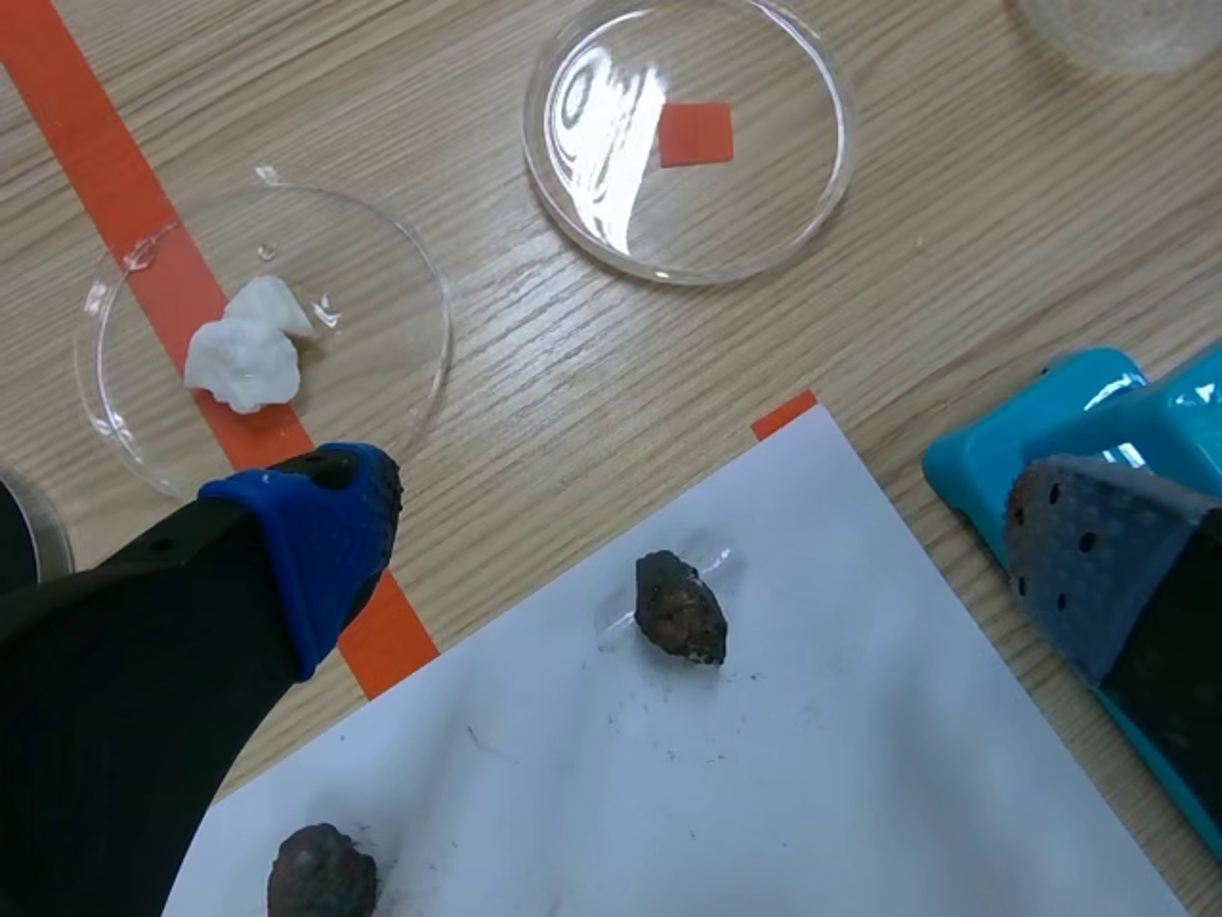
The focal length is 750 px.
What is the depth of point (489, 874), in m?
0.173
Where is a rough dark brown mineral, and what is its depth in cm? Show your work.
Pixel: (676, 608)
Edge pixels: (679, 656), (683, 561)
Size in pixels = sqrt((683 - 679)^2 + (656 - 561)^2) = 95 px
Physical size: about 2.3 cm
Distance from the camera = focal length * physical size / size in pixels = 750 * 2.3 / 95 = 18.2 cm
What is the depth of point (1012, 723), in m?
0.184
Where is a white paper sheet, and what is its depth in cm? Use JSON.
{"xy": [858, 767], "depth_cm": 18.0}
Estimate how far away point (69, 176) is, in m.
0.204
